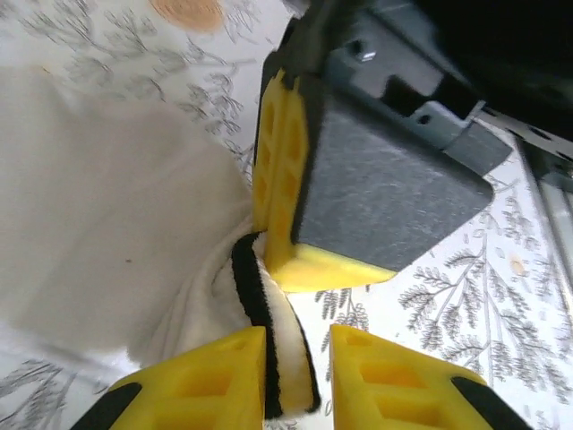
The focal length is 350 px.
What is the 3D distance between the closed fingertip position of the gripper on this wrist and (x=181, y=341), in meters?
0.031

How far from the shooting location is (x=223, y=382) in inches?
2.84

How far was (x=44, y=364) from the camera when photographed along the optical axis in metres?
0.097

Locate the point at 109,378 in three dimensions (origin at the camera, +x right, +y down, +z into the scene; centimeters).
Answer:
(-5.3, 4.8, 10.1)

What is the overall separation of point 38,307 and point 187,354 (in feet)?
0.190

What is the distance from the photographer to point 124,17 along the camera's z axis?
0.543 ft

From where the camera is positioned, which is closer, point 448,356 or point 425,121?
point 425,121

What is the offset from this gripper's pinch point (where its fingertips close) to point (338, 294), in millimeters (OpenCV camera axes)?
(19, -2, 52)

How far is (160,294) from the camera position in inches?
4.62

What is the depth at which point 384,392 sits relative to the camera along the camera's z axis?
0.060 m

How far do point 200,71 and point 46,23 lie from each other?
6.5cm

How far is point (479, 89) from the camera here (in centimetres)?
7.8

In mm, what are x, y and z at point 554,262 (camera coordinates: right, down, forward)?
(170, 30, 222)

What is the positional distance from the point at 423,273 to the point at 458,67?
11.8cm

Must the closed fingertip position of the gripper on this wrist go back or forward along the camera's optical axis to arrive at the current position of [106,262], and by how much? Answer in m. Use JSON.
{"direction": "forward", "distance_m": 0.021}

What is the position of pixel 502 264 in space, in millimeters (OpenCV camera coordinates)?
(123, 28, 199)

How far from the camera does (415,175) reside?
0.081m

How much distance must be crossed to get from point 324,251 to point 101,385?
7.6cm

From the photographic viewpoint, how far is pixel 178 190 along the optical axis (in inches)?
5.40

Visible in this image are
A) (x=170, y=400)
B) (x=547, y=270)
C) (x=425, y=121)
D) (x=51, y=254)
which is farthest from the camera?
(x=547, y=270)

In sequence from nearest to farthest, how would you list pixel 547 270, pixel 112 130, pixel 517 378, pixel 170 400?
1. pixel 170 400
2. pixel 112 130
3. pixel 517 378
4. pixel 547 270

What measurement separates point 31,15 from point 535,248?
0.969 feet

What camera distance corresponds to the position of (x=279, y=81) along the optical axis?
0.302ft

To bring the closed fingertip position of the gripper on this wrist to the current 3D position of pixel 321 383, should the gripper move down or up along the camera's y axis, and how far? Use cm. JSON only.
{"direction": "down", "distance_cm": 2.7}

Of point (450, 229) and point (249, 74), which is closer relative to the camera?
point (450, 229)

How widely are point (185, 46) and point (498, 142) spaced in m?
0.151
